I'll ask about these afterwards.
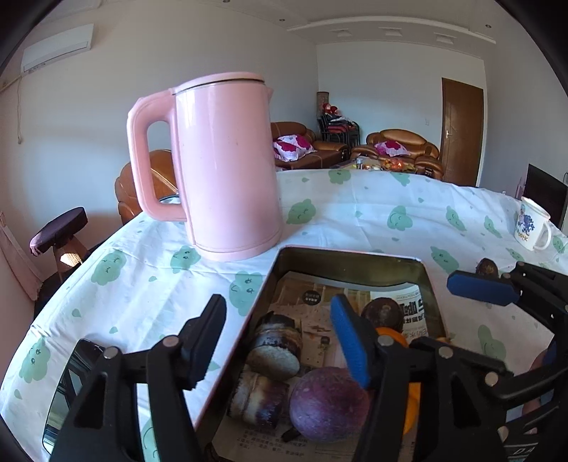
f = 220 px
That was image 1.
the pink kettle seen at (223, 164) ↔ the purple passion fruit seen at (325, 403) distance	23.1 centimetres.
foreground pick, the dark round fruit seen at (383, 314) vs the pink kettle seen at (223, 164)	The dark round fruit.
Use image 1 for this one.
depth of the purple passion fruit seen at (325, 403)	8.4 centimetres.
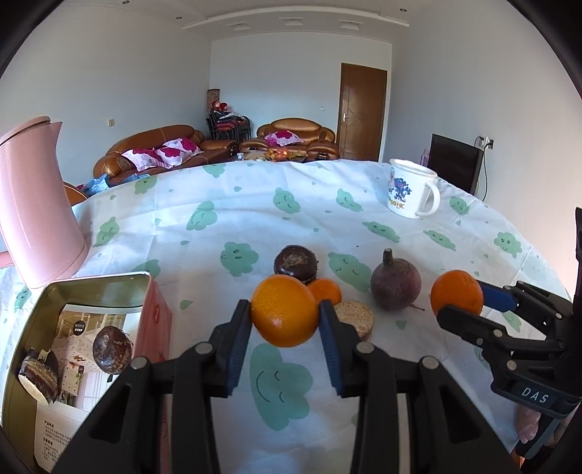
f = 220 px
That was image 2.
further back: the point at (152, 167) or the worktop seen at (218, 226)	The point at (152, 167).
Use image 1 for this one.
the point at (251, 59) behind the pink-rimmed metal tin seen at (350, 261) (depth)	210.7 centimetres.
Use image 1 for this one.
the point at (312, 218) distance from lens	35.5 centimetres.
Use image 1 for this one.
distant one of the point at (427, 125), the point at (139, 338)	The point at (427, 125).
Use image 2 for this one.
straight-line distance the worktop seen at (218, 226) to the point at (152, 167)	209.3 centimetres.
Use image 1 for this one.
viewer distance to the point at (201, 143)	20.6 centimetres.
